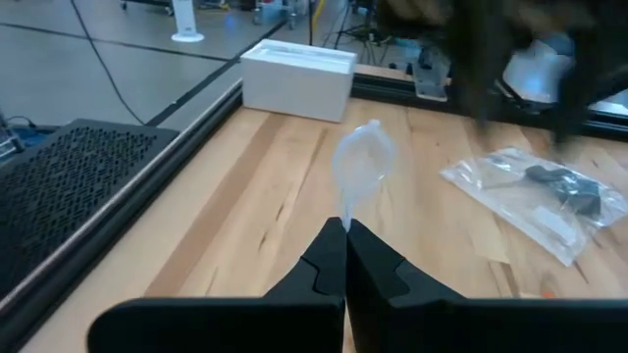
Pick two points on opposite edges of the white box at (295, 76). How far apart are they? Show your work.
Actual size: about 11.7 cm
Edge pixels: (289, 114), (301, 44)
Size in pixels = sqrt((301 - 289)^2 + (114 - 44)^2) = 71 px
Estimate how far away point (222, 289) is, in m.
0.258
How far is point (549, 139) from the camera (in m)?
0.509
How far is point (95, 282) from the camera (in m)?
0.252
